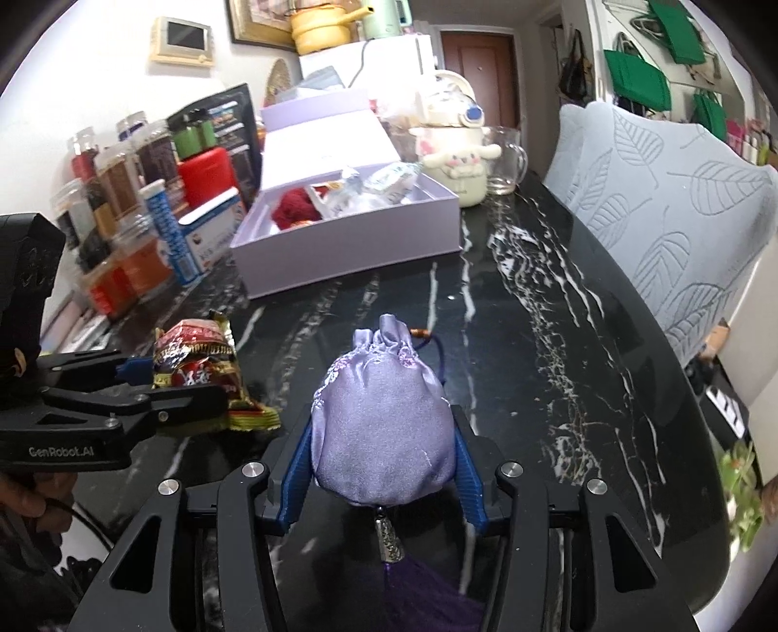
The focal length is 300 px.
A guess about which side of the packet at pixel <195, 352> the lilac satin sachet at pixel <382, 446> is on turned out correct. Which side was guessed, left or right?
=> Right
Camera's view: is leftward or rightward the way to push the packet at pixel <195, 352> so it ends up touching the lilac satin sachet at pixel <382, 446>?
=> Rightward
